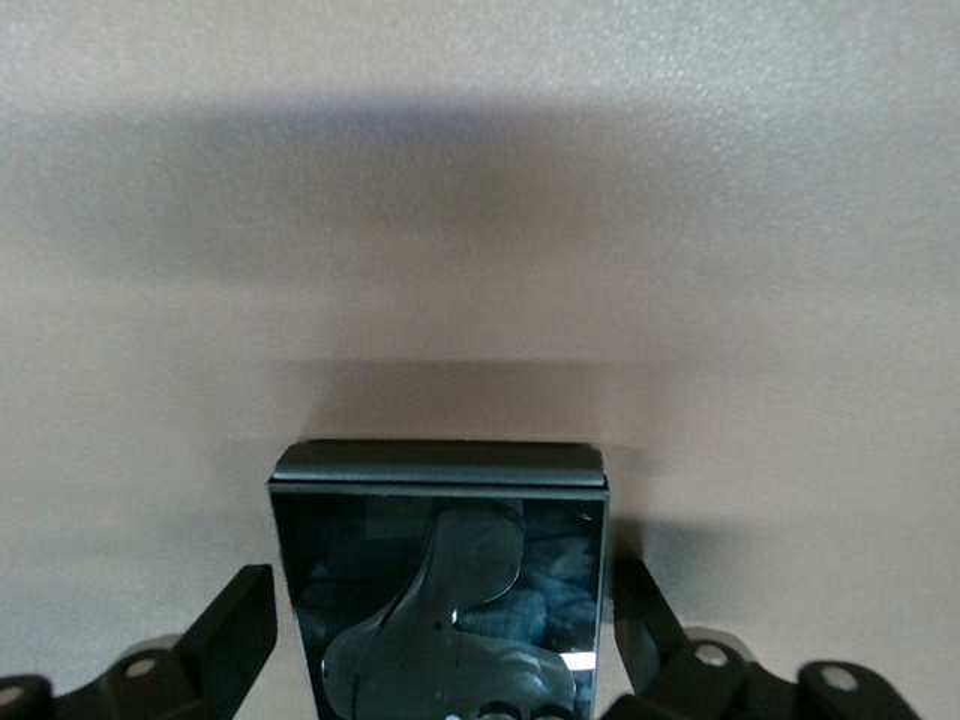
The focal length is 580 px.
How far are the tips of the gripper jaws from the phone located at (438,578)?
3.7 cm
